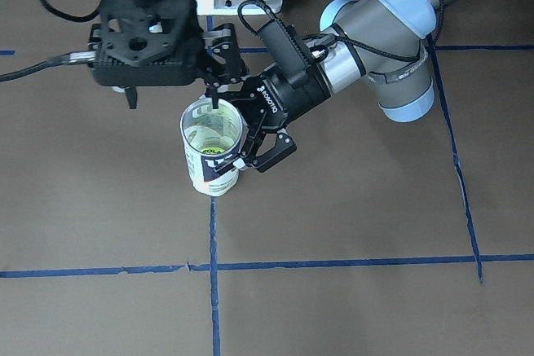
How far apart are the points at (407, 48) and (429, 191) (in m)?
0.29
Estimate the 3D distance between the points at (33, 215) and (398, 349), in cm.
57.3
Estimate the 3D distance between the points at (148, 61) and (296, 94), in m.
0.28
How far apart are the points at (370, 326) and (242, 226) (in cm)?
23.8
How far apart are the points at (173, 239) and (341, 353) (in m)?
0.30
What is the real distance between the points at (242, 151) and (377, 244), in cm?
28.8
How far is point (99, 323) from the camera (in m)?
0.79
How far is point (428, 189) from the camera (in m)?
0.91
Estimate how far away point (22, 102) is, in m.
0.93
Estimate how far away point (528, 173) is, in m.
0.92
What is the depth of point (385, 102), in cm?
77.4
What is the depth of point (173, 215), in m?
0.87
